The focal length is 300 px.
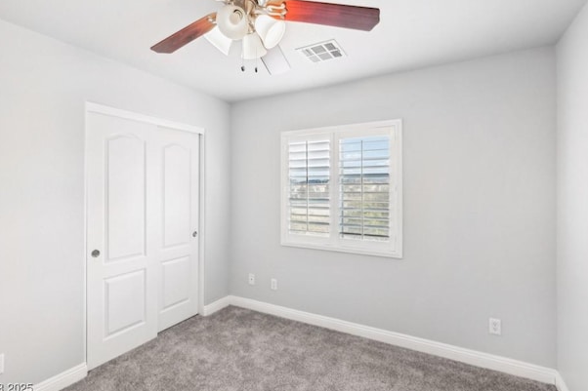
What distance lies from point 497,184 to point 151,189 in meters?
3.05

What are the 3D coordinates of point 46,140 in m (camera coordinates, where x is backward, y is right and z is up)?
(-2.13, -1.76, 0.39)

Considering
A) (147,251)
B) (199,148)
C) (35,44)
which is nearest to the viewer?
(35,44)

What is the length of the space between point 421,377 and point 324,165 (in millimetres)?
2029

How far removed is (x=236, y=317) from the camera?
3.43 meters

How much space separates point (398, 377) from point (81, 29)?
3.42 meters

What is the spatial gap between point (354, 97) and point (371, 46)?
2.44ft

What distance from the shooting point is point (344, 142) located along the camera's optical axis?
3.08 meters

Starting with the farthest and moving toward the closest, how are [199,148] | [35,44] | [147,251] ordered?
[199,148], [147,251], [35,44]

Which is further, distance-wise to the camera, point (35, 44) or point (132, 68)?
point (132, 68)

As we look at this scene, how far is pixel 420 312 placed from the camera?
2754mm

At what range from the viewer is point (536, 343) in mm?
2342

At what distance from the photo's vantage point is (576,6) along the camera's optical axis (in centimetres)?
180

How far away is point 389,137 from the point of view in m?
2.87

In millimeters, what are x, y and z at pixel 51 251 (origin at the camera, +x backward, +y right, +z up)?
(-2164, -1747, -399)

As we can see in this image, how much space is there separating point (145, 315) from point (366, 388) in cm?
206

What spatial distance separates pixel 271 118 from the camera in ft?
11.6

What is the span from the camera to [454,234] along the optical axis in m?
2.60

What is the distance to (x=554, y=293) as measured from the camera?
7.51 ft

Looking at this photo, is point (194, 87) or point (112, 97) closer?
point (112, 97)

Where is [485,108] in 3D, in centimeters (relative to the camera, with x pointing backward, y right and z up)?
(-246, 155, 71)

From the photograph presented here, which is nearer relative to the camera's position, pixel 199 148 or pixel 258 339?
pixel 258 339

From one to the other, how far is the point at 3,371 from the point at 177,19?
2522mm
